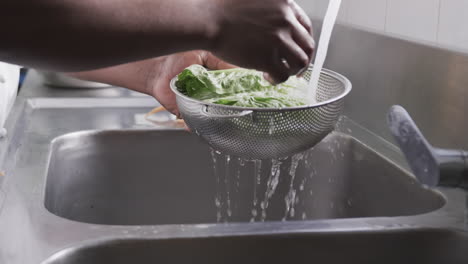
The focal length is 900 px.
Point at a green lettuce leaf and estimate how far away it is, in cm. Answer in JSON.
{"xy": [240, 88], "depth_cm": 110.4}
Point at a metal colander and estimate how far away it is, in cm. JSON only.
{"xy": [267, 121], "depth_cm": 99.4}
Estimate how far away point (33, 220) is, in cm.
102.4
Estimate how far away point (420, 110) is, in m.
1.238
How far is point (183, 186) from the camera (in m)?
1.371
